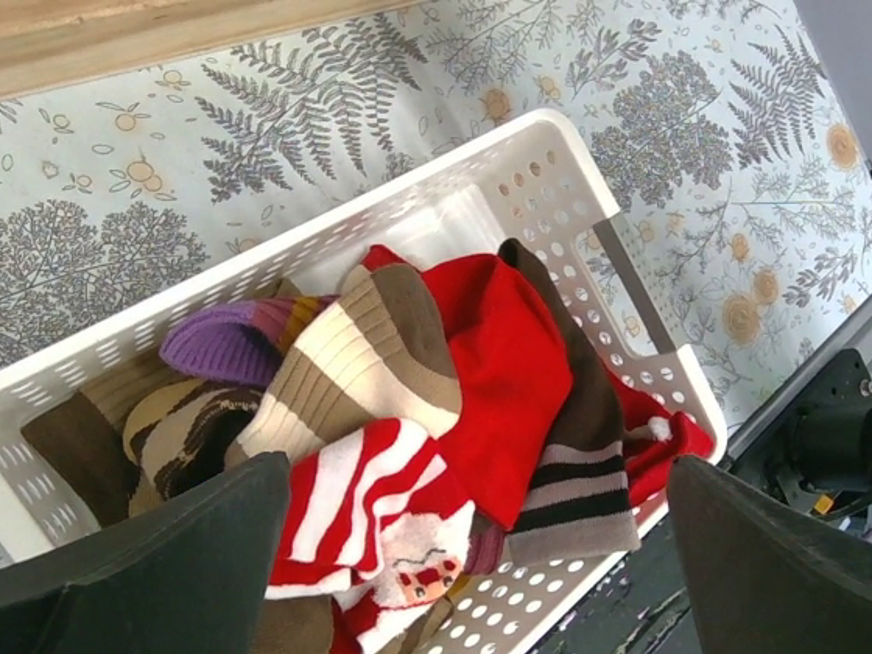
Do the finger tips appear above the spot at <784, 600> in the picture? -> Yes
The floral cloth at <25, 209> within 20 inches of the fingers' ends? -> Yes
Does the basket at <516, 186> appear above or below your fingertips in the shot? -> Above
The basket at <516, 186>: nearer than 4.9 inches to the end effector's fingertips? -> No
